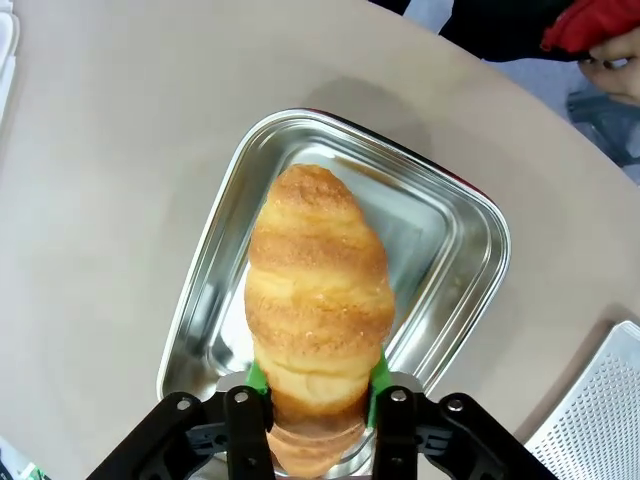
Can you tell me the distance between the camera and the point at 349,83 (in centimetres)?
18.2

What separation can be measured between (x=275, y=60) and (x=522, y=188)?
159mm

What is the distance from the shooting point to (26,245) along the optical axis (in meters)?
0.225

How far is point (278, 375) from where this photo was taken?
10.7 centimetres

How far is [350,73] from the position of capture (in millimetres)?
180

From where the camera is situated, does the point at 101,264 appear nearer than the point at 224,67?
No

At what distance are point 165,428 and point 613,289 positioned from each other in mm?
275

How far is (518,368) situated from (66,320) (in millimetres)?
344

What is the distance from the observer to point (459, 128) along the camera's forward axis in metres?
0.183

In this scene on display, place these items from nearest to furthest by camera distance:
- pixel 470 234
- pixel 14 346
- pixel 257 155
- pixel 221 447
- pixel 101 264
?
1. pixel 221 447
2. pixel 257 155
3. pixel 470 234
4. pixel 101 264
5. pixel 14 346

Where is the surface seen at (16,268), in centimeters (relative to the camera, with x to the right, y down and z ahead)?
(-26.2, 1.9, 23.2)

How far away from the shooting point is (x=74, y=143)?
20.1 cm

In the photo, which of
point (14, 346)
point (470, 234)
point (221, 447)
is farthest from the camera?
point (14, 346)

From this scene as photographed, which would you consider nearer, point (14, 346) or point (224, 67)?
point (224, 67)

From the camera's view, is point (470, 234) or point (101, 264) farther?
point (101, 264)

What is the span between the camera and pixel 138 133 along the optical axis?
0.197m

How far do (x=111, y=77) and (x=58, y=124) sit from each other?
0.186 ft

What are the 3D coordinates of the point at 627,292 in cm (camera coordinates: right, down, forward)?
(22.5, 3.3, 19.5)

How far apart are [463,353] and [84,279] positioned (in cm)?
27.0

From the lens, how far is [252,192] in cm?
18.1

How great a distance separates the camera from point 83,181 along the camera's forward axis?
8.18 inches

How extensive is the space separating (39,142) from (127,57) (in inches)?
3.87

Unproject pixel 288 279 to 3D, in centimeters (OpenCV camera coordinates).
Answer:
(-0.9, 0.9, 10.5)
